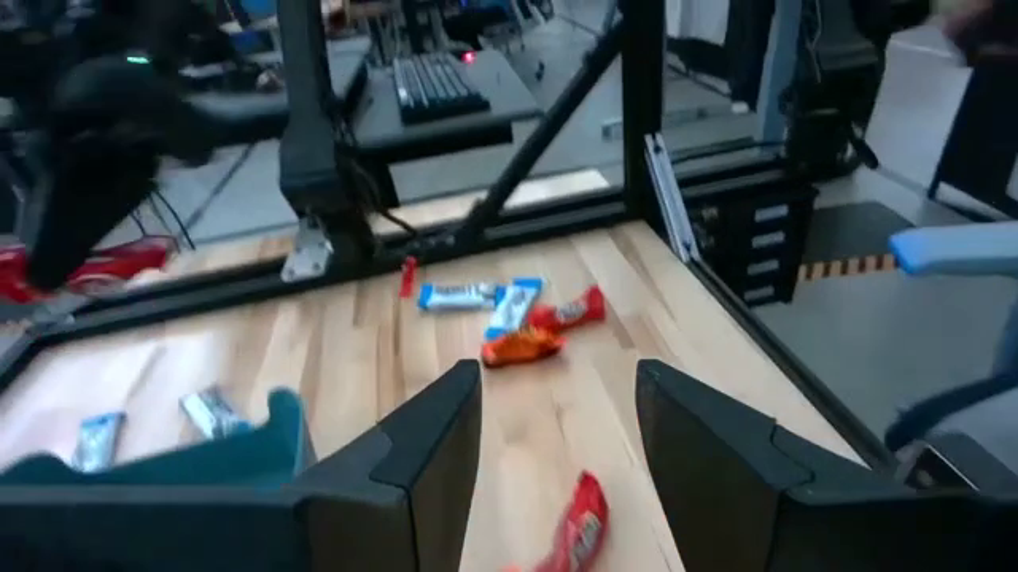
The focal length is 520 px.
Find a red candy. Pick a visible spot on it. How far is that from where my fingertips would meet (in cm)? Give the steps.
Where the fingertips would meet: pixel (561, 380), depth ~ 11.0 cm
Red candy: pixel (552, 318), depth ~ 48.5 cm
Forward = object depth - fingertip depth = 48.5 - 11.0 = 37.5 cm
Right of the fingertips ~ 2.7 cm
Down from the fingertips ~ 0.7 cm
Straight-line distance = sqrt(forward**2 + right**2 + down**2) = sqrt(37.5**2 + 2.7**2 + 0.7**2) = 37.6 cm
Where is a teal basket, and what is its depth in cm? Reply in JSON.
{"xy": [263, 455], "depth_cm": 37.5}
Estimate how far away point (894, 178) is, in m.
2.366
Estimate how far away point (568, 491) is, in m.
0.351
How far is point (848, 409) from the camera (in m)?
0.374
